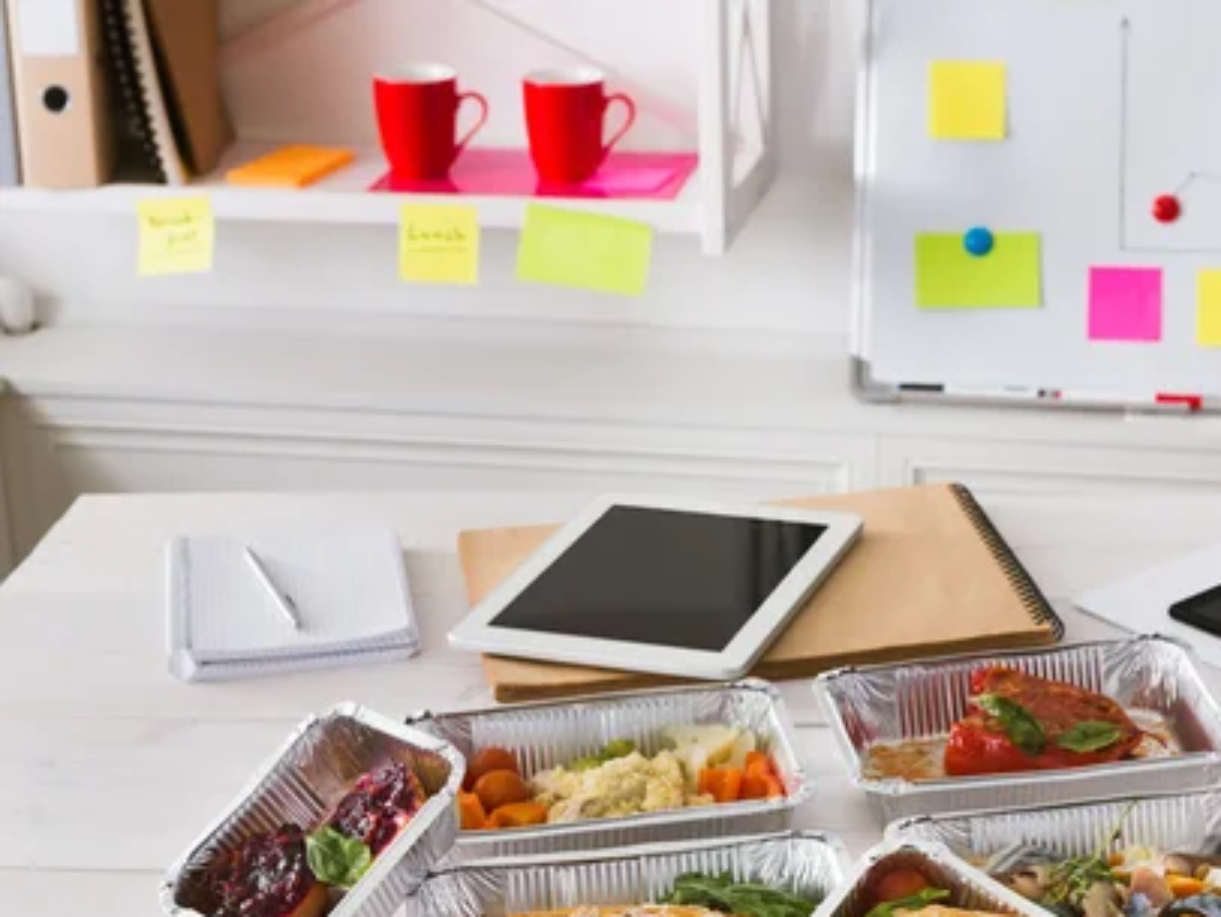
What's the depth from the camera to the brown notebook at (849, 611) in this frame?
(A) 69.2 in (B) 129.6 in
A
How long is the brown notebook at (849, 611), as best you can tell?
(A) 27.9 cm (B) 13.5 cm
A
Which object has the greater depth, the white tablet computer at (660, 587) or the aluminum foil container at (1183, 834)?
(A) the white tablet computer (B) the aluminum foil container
A
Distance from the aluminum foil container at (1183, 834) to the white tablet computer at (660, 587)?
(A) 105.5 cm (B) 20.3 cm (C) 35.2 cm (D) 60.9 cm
C
